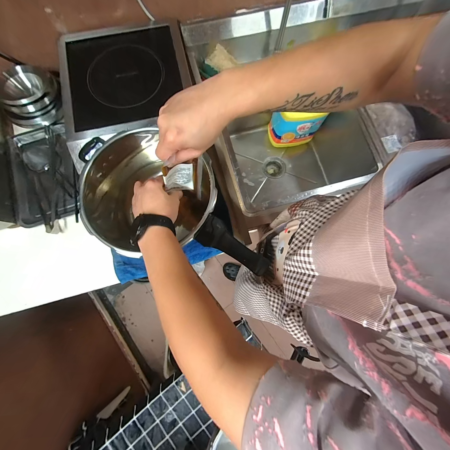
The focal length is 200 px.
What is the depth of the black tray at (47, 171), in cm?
58.5
